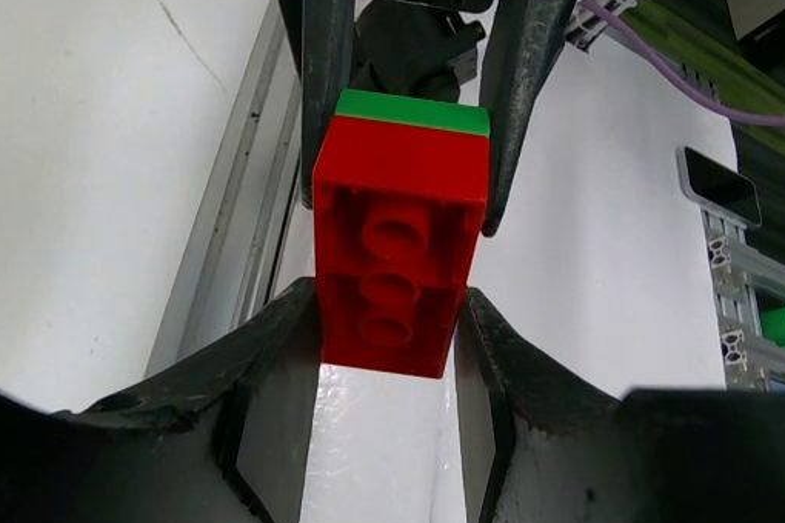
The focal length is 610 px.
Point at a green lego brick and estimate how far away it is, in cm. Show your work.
Position in the image: (439, 116)
Endpoints: (338, 101), (488, 122)
Size in pixels = √((488 − 338)² + (122 − 101)²) = 151 px
True size ≈ 3.1 cm
Distance from the camera = focal length × true size ÷ size in pixels = 610 × 3.1 ÷ 151 = 12.5 cm
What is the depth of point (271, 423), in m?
0.093
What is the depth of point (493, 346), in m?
0.100
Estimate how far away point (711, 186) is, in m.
0.783
